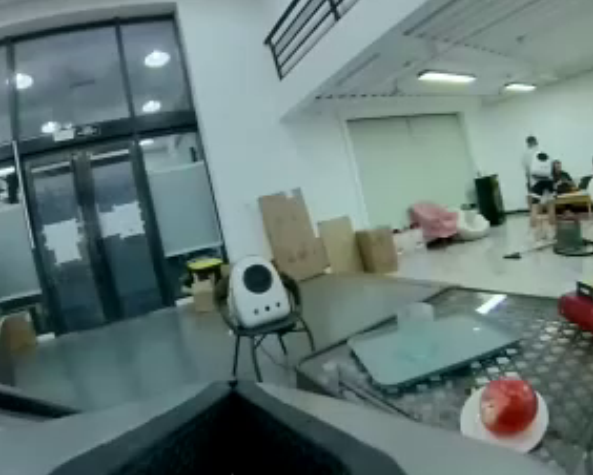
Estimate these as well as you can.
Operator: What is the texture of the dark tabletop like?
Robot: The dark tabletop has a woven or lattice-like texture.
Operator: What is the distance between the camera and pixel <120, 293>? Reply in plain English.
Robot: I'd say 3.83m.
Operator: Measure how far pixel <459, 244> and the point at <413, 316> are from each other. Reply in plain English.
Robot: Straight line: 5.38m.
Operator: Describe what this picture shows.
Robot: A large bright indoor space with tall glass doors, a white device on a chair, cardboard against the wall, people in the background, and a table in front holding a flat glassy panel and a red round object on a white plate.
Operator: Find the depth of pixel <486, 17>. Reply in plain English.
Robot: Looks like 3.00m.
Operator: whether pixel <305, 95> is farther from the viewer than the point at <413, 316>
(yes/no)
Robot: Yes
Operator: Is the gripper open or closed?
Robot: It's not clear from this view, because only a dark part at the bottom edge is visible and no separate fingers can be made out.
